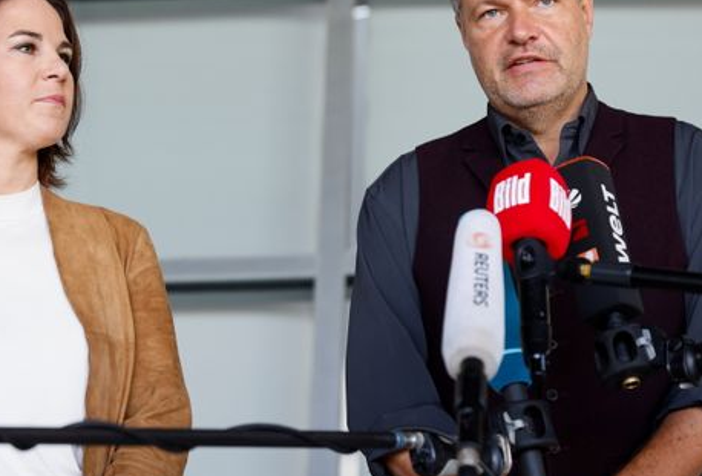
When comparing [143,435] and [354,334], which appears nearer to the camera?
[143,435]

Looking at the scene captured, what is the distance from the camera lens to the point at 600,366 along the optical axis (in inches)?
60.9

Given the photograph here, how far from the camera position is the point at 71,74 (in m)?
2.18

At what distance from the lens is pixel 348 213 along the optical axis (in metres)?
3.70

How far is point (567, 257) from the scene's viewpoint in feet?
5.18

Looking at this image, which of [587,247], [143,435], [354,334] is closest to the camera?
[143,435]

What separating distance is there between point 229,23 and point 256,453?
132 cm

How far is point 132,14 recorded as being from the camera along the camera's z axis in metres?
4.14

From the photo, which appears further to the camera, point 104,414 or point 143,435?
point 104,414

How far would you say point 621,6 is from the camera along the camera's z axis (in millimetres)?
4121

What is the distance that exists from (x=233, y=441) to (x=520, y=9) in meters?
0.95

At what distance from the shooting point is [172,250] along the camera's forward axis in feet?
12.0

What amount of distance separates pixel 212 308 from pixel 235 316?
0.06 metres

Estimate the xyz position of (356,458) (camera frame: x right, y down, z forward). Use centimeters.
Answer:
(1, 49, 329)

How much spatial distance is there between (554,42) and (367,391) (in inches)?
21.8

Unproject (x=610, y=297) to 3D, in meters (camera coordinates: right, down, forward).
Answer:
(0.27, 0.06, 1.56)

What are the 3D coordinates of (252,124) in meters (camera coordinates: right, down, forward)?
(-0.26, -0.30, 3.88)

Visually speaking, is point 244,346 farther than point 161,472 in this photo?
Yes

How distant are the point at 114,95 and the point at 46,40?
6.04 ft

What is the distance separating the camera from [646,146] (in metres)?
2.08

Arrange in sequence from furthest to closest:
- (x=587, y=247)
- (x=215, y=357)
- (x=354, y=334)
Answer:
(x=215, y=357)
(x=354, y=334)
(x=587, y=247)

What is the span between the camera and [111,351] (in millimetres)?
1971

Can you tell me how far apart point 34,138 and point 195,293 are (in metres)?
1.52
